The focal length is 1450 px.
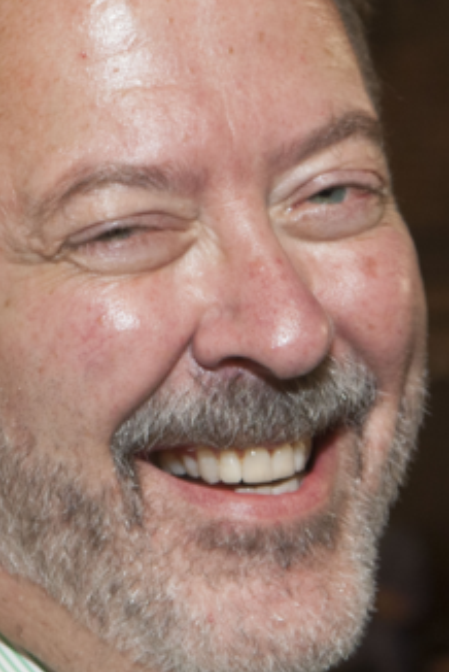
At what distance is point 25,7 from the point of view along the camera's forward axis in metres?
1.13

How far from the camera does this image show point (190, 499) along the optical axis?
1.14 metres

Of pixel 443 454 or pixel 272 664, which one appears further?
pixel 443 454

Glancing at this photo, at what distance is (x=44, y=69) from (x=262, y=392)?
11.8 inches

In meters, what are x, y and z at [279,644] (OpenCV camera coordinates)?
(0.04, 0.24, 1.12)

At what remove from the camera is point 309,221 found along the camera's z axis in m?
1.18

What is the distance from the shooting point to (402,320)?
1.23 metres

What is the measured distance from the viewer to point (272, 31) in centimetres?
117

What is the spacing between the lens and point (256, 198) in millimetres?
1130

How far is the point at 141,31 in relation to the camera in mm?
1115

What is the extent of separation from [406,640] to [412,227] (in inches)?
70.1

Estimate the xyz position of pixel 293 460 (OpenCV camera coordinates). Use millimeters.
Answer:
(57, 103, 1200)

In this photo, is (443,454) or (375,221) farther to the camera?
(443,454)

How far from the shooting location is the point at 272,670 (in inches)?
43.7

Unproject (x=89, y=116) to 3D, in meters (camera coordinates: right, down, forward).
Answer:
(-0.10, -0.17, 1.10)

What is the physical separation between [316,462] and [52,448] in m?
0.24

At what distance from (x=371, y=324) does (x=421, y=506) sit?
208 inches

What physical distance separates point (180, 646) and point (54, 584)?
0.11m

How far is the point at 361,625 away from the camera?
46.1 inches

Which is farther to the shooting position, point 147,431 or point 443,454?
point 443,454

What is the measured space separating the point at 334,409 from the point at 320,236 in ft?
0.47
